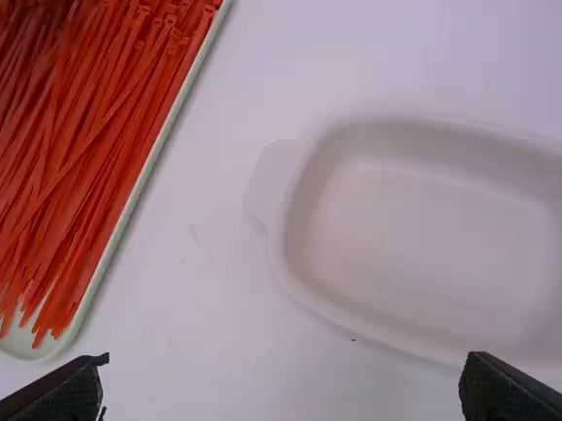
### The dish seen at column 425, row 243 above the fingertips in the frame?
yes

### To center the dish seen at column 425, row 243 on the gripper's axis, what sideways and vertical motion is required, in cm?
right by 9.6 and down by 4.3

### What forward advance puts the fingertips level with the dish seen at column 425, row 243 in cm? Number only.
15.9

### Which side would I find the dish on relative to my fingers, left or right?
right

